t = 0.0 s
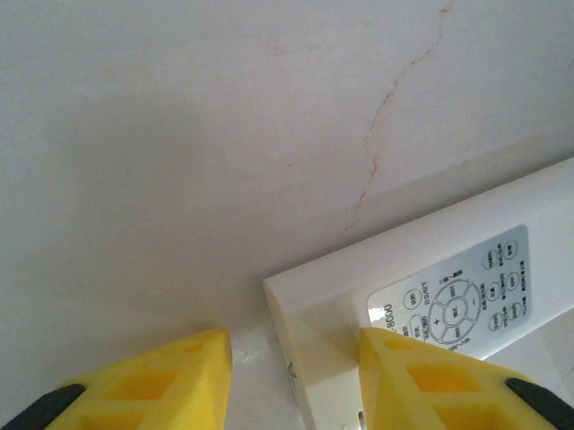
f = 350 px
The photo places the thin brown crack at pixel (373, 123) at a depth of 10.2 centimetres.
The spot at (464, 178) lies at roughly 11.9 centimetres from the camera.
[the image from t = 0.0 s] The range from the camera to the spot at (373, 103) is 10.1 centimetres.
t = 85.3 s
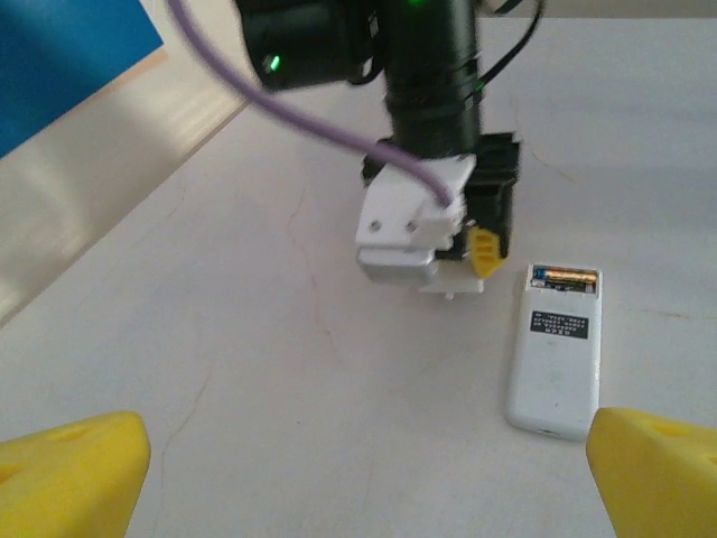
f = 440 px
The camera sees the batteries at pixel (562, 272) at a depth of 33.5 centimetres.
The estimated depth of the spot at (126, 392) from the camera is 38.6 centimetres.
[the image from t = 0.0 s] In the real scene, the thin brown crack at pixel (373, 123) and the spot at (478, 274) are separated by 5.5 centimetres, point to point.
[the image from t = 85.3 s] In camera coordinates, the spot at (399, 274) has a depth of 23.7 centimetres.
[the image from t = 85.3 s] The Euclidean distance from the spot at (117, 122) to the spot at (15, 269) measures 20.7 centimetres.
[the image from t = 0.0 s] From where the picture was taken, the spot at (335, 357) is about 9.0 centimetres away.
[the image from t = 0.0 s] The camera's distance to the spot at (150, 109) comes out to 7.9 centimetres.
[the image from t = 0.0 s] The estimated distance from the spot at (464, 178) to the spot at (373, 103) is 4.5 centimetres.
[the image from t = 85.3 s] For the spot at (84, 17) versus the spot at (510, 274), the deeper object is the spot at (84, 17).
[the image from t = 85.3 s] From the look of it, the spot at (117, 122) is 53.7 centimetres from the camera.
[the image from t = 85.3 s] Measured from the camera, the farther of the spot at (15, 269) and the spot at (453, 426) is the spot at (15, 269).
